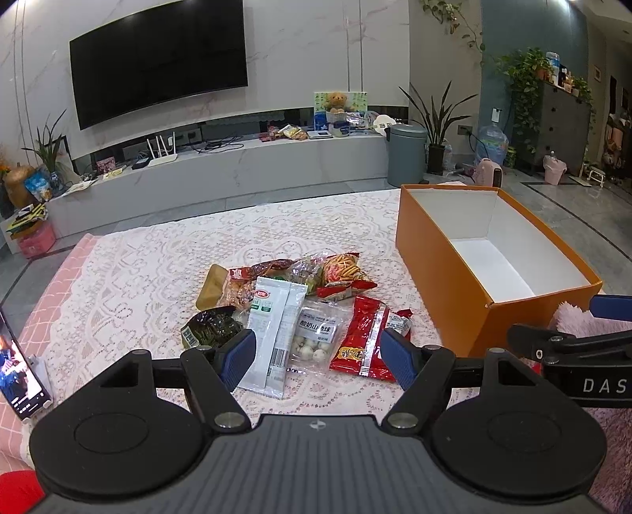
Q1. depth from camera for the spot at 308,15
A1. Somewhere near 141.9 cm.

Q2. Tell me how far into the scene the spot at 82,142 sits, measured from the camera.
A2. Its depth is about 146.8 cm.

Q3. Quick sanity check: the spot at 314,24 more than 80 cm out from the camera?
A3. Yes

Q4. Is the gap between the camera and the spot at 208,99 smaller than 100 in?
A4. Yes

